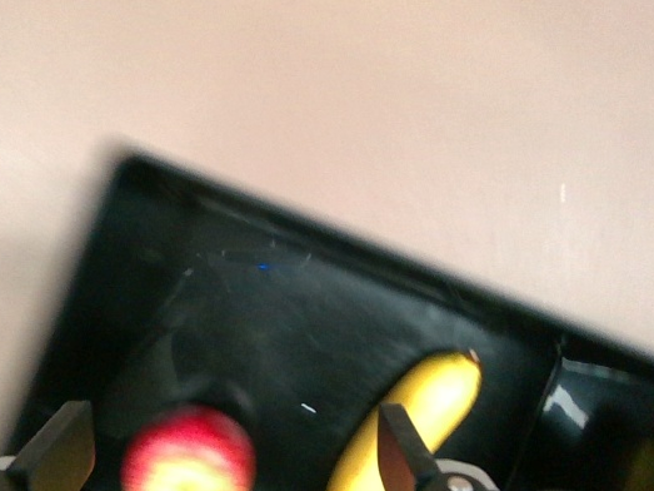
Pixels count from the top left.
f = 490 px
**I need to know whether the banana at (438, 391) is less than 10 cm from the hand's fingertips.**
no

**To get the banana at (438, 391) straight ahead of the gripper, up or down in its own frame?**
down

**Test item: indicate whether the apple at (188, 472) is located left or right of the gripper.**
left

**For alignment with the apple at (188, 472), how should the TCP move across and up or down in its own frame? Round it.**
3 cm to the left, 8 cm down

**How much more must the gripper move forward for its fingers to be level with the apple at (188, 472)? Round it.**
around 10 cm

